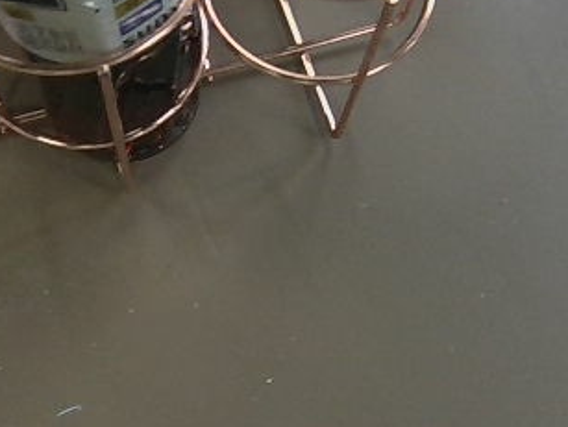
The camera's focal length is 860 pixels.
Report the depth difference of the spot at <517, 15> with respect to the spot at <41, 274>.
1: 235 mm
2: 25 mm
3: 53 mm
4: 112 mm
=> 3
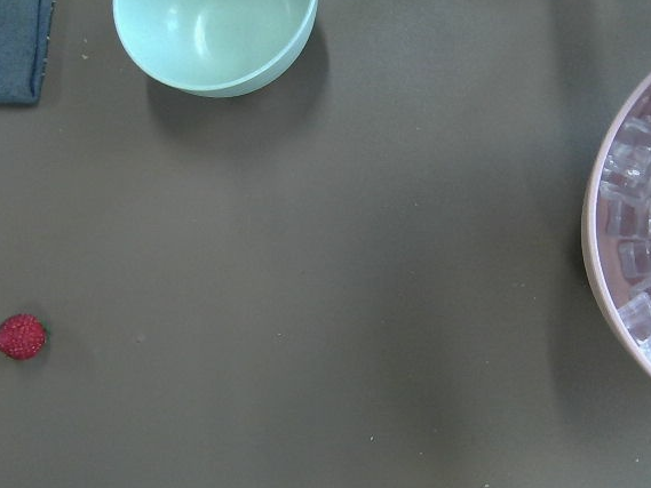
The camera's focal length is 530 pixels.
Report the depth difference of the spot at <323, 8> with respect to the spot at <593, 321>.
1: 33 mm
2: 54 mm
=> 2
